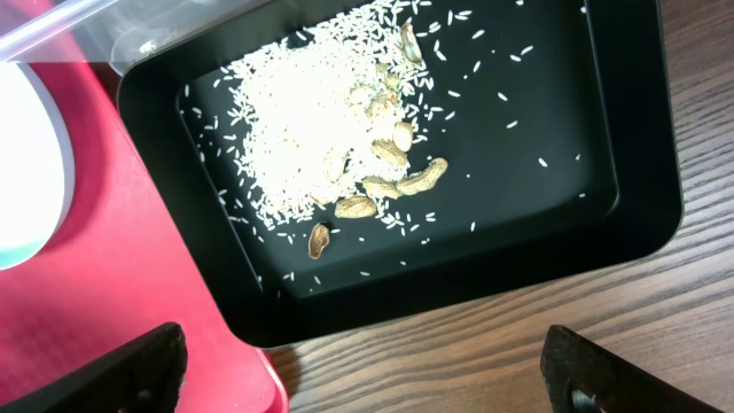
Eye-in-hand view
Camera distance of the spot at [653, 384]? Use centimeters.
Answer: 6.3 centimetres, roughly.
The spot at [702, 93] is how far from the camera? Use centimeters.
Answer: Looks like 20.6 centimetres.
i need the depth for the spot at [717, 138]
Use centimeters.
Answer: Somewhere near 21.2 centimetres.
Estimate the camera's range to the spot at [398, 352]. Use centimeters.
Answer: The camera is 27.9 centimetres from the spot at [398, 352].
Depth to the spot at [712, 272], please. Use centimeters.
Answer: About 23.5 centimetres.
